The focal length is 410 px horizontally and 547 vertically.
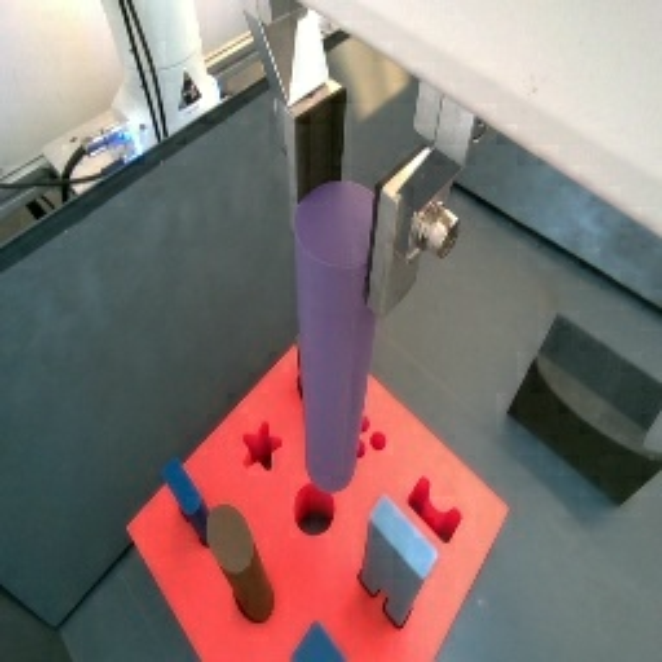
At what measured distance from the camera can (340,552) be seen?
32.8 centimetres

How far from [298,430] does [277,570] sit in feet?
0.311

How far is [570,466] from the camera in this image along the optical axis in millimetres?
412

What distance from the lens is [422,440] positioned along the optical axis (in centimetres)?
37.2

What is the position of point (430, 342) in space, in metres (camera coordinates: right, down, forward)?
(0.130, 0.008, 0.489)

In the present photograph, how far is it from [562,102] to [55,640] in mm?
441

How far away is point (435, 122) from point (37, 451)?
0.374m

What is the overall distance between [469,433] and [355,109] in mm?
330

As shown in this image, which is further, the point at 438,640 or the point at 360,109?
the point at 360,109

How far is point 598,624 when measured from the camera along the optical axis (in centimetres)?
34.5

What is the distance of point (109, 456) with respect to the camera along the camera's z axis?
1.207 ft

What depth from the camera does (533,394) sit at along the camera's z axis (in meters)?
0.404

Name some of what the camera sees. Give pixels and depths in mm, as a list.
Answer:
- board (272, 440): 381 mm

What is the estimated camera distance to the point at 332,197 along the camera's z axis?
141mm

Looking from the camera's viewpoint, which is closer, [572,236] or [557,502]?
[557,502]

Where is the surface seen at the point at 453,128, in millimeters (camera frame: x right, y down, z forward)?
(34, -40, 105)

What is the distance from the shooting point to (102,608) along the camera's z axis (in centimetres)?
35.6

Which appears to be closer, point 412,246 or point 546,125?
point 546,125
